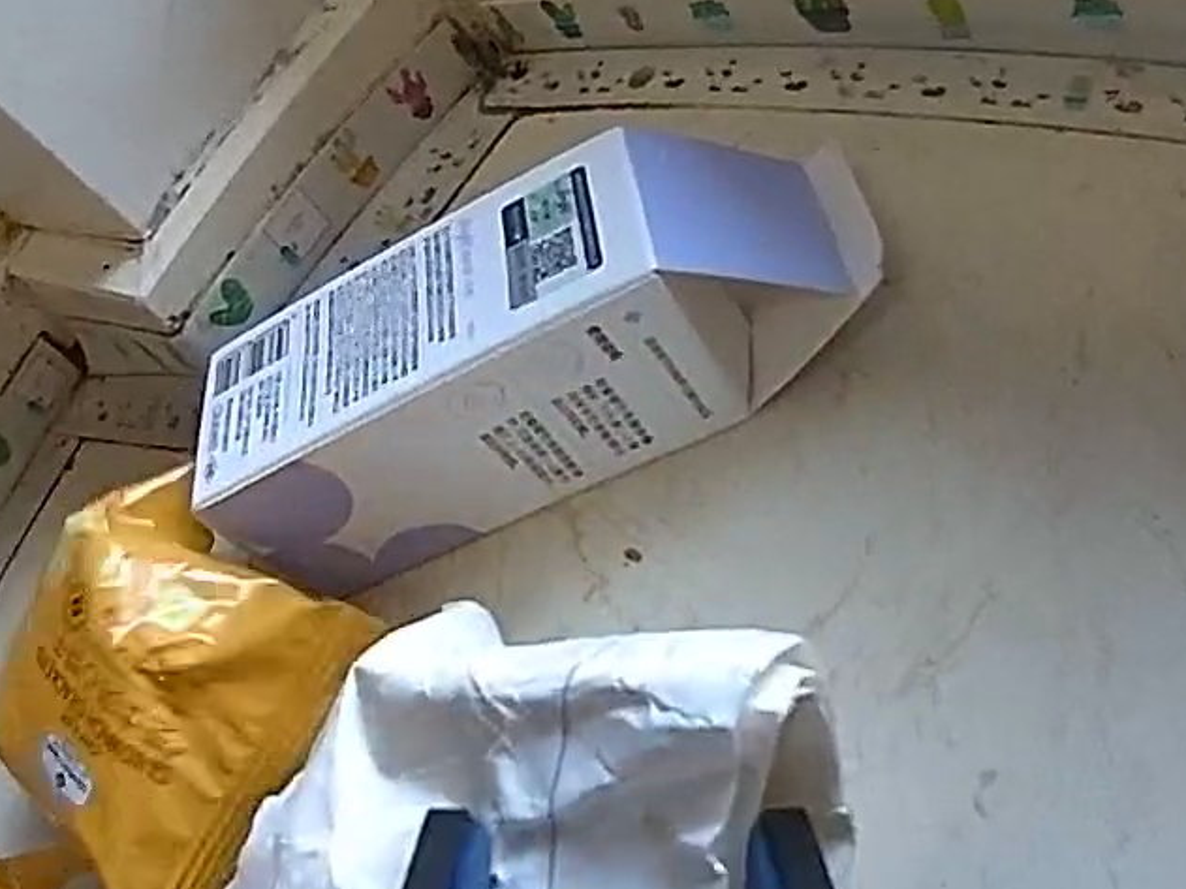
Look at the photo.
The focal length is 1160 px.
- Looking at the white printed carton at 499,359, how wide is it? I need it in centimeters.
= 4.8
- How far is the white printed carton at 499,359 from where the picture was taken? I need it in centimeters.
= 15.7
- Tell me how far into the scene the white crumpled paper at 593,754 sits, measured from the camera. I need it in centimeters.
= 11.4
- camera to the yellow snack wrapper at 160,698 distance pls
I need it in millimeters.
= 167
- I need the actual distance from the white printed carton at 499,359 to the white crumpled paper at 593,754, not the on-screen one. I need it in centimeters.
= 6.4
